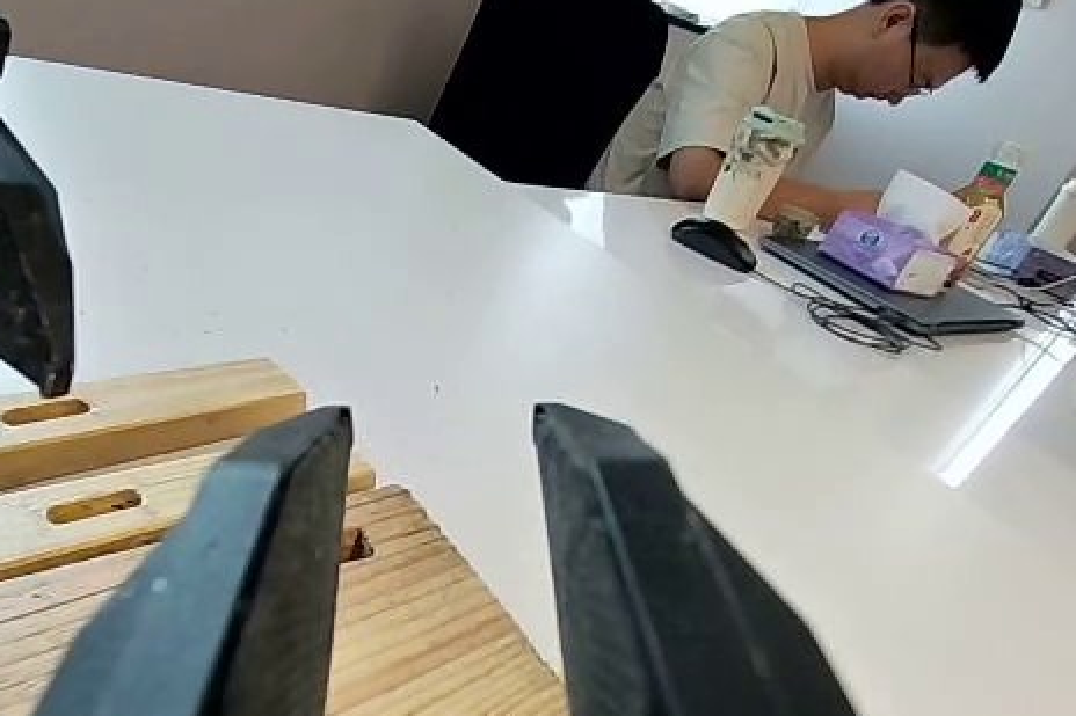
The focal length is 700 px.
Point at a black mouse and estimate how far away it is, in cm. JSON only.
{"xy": [706, 237], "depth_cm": 67.7}
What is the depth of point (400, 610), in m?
0.197
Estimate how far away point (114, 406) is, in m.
0.227
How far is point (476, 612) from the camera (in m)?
0.204
